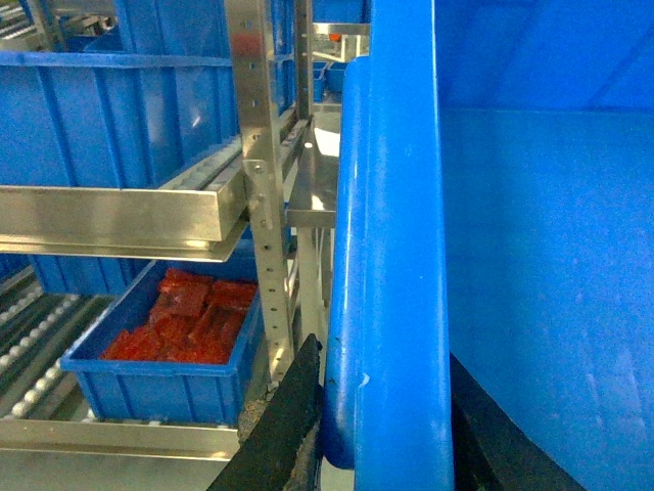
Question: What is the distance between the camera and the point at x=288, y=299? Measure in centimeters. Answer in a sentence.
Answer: From the viewpoint of this photo, the point at x=288, y=299 is 81.4cm away.

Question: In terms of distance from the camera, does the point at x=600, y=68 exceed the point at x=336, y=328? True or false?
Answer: True

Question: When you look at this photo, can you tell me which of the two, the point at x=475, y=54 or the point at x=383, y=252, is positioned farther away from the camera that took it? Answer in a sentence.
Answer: Given the point at x=475, y=54 and the point at x=383, y=252, the farther one from the lens is the point at x=475, y=54.

